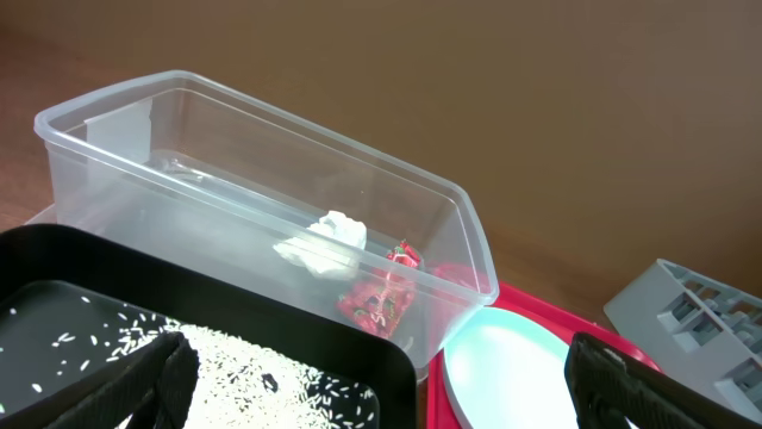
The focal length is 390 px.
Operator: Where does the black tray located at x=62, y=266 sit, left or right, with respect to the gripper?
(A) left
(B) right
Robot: A
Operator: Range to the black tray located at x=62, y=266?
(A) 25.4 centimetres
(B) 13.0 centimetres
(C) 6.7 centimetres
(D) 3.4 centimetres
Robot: A
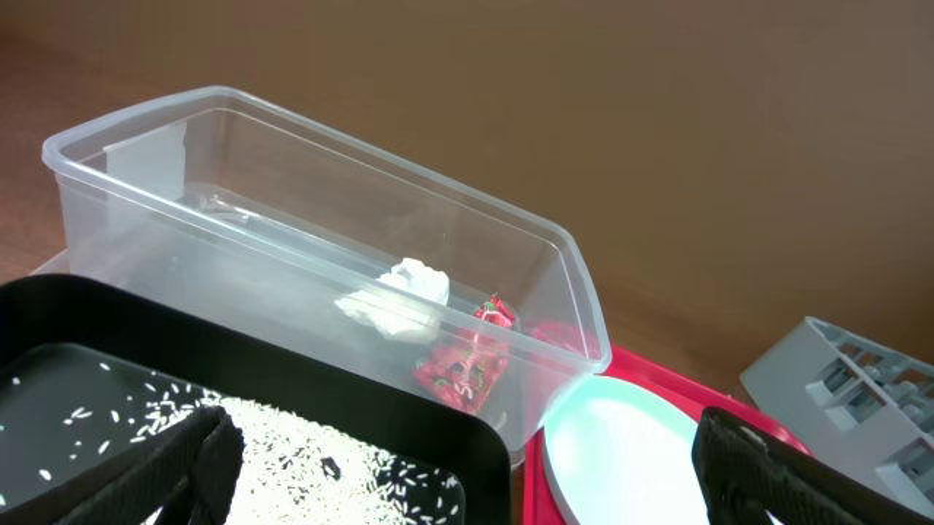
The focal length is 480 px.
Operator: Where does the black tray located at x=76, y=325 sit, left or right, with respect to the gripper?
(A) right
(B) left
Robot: B
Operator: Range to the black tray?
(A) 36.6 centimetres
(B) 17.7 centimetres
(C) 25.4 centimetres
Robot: C
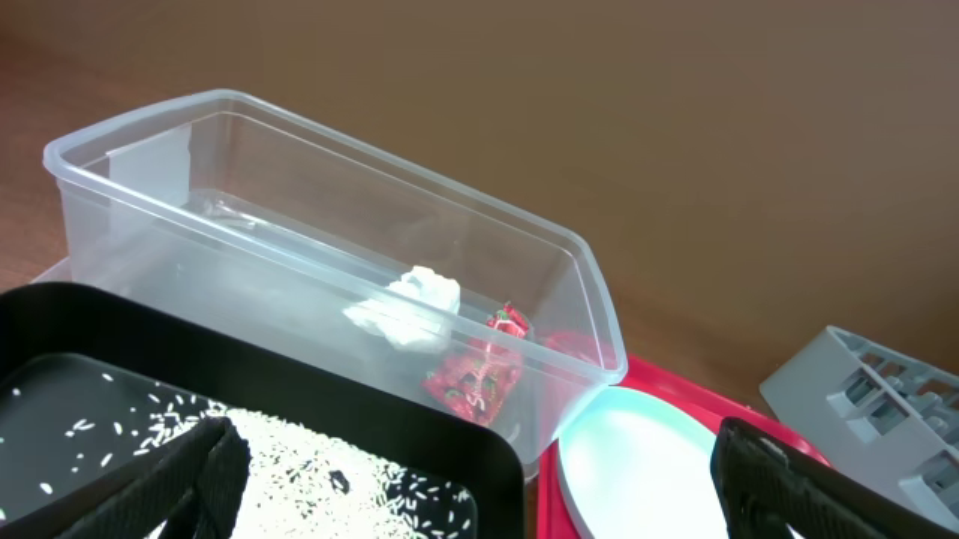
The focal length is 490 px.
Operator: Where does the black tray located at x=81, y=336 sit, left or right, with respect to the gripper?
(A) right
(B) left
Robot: B
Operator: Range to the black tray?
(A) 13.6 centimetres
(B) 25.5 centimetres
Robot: B
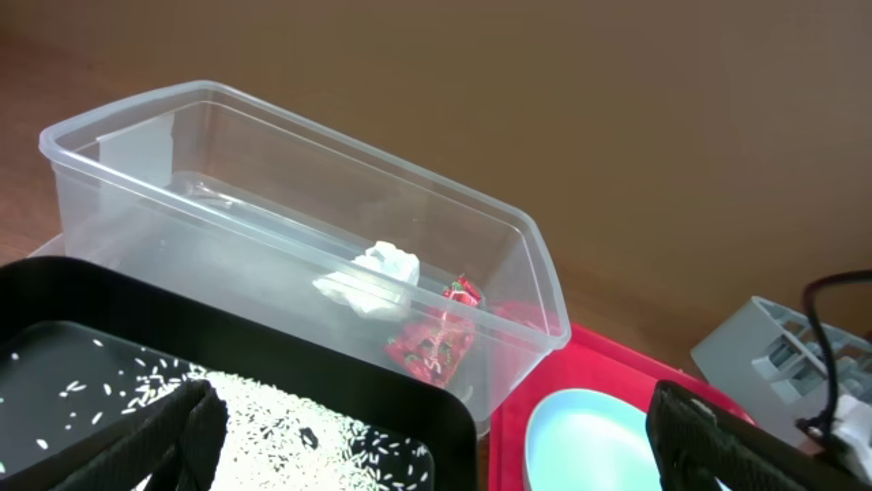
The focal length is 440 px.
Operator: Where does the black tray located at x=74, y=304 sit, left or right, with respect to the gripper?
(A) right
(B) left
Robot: B
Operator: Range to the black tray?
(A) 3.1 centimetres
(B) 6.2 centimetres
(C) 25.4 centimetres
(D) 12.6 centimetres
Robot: C
